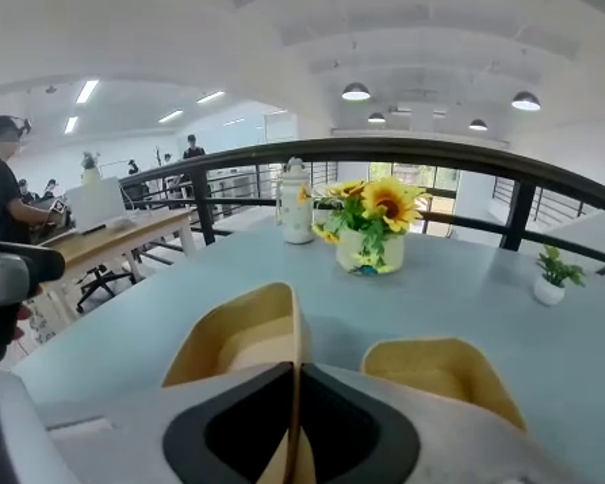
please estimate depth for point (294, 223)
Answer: Roughly 0.473 metres.
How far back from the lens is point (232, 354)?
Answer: Roughly 0.169 metres.
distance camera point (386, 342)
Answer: Roughly 0.150 metres.
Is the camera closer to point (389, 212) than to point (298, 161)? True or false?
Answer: True.
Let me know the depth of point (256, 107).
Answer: Roughly 4.744 metres.
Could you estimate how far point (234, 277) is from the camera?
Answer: Roughly 0.362 metres.
